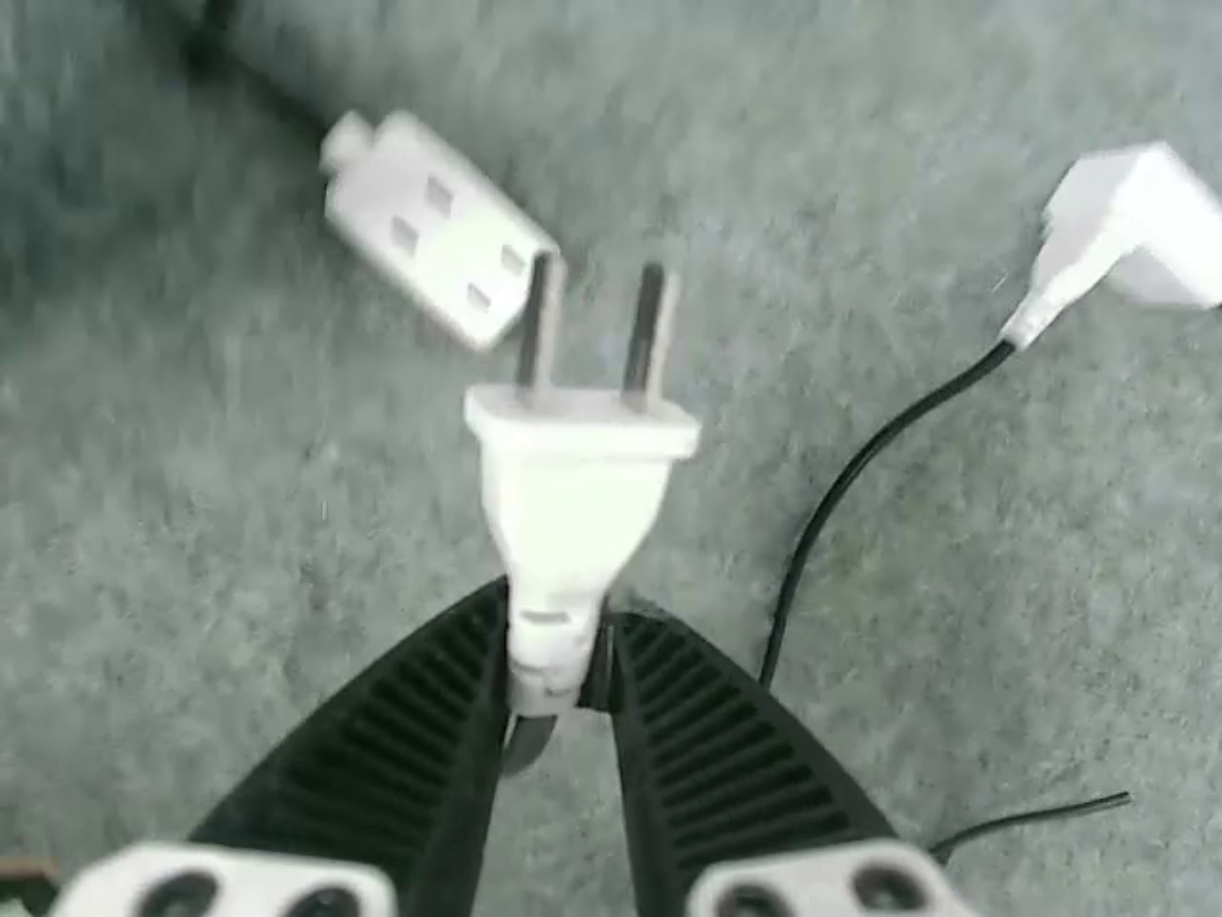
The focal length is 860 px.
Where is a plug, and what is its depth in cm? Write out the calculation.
Location: (575, 459)
Edges: (484, 494), (671, 466)
Size in the image = √((671 − 484)² + (494 − 466)²) = 189 px
Real size ≈ 2.4 cm
Distance from the camera = focal length × real size / size in the image = 860 × 2.4 / 189 = 10.9 cm
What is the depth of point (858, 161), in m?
0.23
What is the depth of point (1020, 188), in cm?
24.7
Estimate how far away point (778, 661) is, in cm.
26.1
